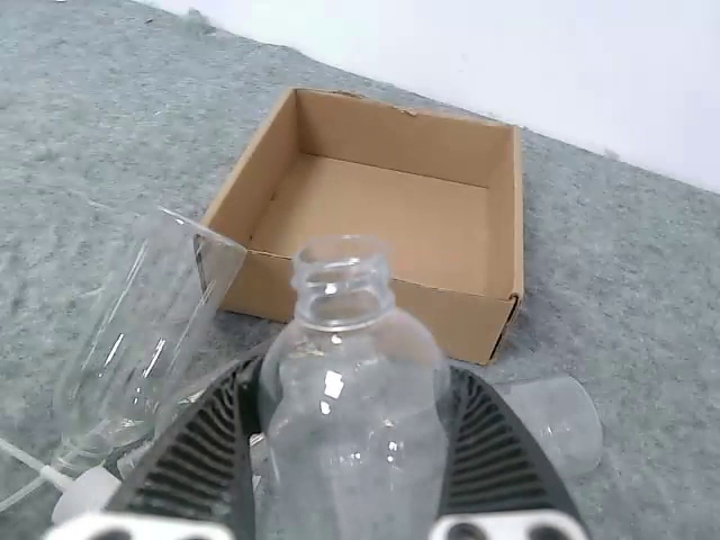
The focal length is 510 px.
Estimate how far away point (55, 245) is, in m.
0.29
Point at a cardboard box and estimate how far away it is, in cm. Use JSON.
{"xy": [405, 137], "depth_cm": 35.0}
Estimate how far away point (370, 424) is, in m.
0.11
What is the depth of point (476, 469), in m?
0.09
